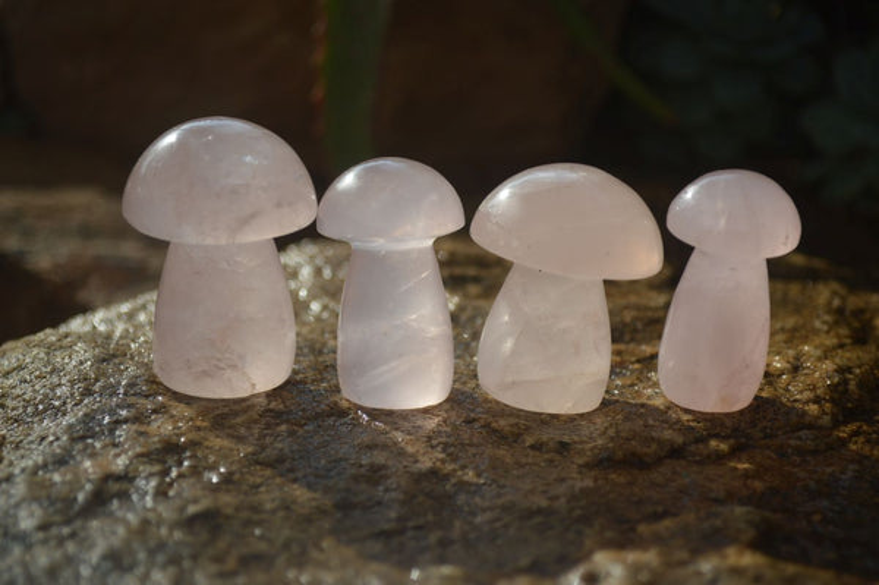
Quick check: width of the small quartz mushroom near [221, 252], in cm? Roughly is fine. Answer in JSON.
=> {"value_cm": 4}
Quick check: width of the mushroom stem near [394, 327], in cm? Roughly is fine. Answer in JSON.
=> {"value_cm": 2}
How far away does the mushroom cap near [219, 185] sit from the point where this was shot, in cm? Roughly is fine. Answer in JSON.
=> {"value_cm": 28}
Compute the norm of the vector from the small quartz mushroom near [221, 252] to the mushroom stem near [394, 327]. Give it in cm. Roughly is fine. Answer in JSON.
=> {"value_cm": 4}
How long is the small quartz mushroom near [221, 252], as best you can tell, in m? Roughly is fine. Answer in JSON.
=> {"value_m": 0.06}
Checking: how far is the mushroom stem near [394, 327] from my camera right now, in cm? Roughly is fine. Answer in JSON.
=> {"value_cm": 30}
